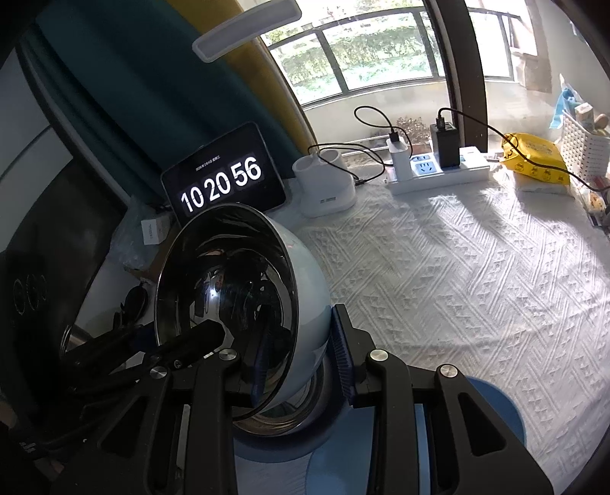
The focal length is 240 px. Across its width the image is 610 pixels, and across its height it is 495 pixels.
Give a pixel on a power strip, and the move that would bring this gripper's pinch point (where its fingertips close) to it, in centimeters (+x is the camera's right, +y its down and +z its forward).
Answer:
[439, 171], offset (21.8, -16.2, 18.5)

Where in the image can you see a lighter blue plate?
(492, 404)

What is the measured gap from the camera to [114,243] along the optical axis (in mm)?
388

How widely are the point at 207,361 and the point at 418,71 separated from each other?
80.84 inches

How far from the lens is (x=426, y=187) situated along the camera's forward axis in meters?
0.333

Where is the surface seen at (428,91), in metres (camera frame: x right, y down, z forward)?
(0.955, -1.187, 1.279)

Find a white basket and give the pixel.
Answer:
(583, 141)

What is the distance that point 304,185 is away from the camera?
410 mm

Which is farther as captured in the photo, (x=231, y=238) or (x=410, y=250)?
(x=410, y=250)

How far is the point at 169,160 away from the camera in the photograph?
0.477m

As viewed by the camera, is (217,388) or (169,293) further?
(169,293)

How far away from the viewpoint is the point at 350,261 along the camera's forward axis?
12.45 inches

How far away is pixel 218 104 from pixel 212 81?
0.051m

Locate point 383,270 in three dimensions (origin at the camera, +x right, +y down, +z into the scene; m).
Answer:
(0.105, 0.026, 0.286)

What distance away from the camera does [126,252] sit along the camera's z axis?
391 mm

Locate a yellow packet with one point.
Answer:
(539,151)

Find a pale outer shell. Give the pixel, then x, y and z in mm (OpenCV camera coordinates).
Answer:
[309, 289], at (3, 17, 99)

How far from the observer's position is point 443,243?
0.884 ft

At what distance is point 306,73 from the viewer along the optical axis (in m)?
1.465

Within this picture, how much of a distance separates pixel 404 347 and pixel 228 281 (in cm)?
18.9

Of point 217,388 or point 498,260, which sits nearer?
point 217,388

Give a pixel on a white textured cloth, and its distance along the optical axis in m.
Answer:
(458, 286), 0.227 m

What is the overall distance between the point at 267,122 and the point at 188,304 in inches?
13.78
